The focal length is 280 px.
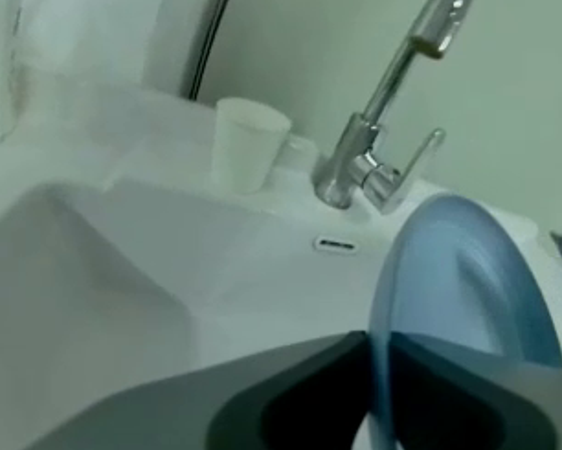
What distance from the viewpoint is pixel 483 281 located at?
5.36 inches

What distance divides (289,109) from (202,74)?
153 millimetres

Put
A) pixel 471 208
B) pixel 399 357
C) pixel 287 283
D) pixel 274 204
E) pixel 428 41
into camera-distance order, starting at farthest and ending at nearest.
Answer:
1. pixel 287 283
2. pixel 274 204
3. pixel 471 208
4. pixel 428 41
5. pixel 399 357

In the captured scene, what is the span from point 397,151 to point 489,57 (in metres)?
0.268

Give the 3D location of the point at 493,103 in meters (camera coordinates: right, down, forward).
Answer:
(0.421, -0.252, 0.420)

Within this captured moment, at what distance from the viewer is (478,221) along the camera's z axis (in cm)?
14.0

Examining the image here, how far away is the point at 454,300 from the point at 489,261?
0.122 ft

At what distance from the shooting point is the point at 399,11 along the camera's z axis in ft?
1.133

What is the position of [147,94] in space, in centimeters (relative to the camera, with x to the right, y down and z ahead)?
(-15.9, -14.2, 30.4)

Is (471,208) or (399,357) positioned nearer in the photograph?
(399,357)

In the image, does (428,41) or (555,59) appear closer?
(428,41)

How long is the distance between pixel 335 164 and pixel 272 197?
0.078 metres

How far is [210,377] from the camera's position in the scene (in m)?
0.072

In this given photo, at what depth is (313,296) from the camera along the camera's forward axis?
13.06 inches

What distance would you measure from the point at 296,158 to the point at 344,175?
6.8cm

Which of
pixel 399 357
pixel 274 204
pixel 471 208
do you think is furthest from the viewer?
pixel 274 204

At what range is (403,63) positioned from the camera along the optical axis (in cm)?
22.1

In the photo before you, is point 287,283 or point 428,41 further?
point 287,283

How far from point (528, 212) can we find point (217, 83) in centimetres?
86.0

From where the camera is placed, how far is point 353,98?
1.444 feet

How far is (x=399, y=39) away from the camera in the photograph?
1.223ft

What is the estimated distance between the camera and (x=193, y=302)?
0.314 meters

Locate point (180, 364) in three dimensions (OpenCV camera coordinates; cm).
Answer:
(-10.4, 13.7, 27.4)
